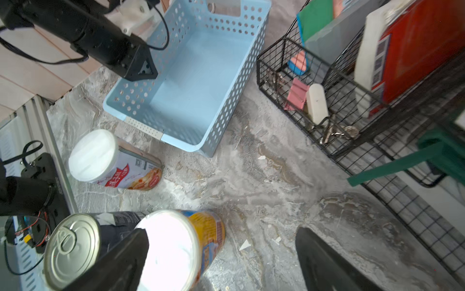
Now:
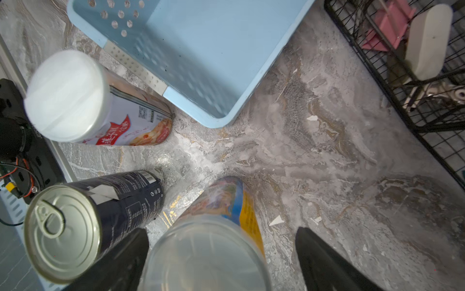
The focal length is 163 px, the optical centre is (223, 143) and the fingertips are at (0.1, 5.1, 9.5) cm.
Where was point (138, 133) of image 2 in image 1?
[135, 177]
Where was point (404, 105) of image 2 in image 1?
[320, 141]
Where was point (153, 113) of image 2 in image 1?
[146, 163]
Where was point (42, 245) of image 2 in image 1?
[55, 262]
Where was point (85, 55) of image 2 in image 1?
[106, 131]
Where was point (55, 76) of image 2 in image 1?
[89, 143]
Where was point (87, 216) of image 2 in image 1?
[92, 234]
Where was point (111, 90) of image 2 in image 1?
[119, 148]
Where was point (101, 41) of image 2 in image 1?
[123, 117]
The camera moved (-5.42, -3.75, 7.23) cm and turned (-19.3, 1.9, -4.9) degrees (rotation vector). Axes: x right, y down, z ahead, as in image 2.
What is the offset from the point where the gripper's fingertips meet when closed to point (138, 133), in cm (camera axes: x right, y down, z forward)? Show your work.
Match in image 1: (135, 177)
Lens distortion: small, but non-square pixels can throw off triangulation
Depth: about 17.5 cm
Right of the camera = (x - centre x) * depth / focal length = (138 - 223) * 17.5 / 163 = -9.1 cm
Down from the camera = (y - centre y) * depth / focal length = (133 - 143) * 17.5 / 163 = -1.1 cm
From the fingertips = (right, down, depth) - fingertips = (-9.1, -1.1, 17.5) - (0.1, 5.1, 9.5) = (-9.2, -6.2, 8.0) cm
Would closing now pinch that exact spot? no
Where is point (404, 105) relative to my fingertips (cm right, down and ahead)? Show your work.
Match in image 1: (320, 141)
Lens distortion: small
With the camera's turn undone = (320, 141) rotated by (19.3, -1.9, 4.9) degrees = (320, 93)
Parallax in x = 320 - 404 = -84 px
Pixels from centre = 320 - 223 = 97 px
Depth = (focal length * move right - pixels from centre * move ahead) / parallax = (163 * (-5.42) - 97 * 7.23) / (-84) = (-883.46 - 701.31) / (-84) = -1584.77 / (-84) = 18.9 cm
Right of the camera: about 21.1 cm
Down from the camera: about -4.1 cm
From the fingertips = (right, down, depth) - fingertips = (21.1, -4.1, 18.9) - (0.1, 5.1, 9.5) = (21.0, -9.2, 9.4) cm
Would closing now pinch that exact spot? no
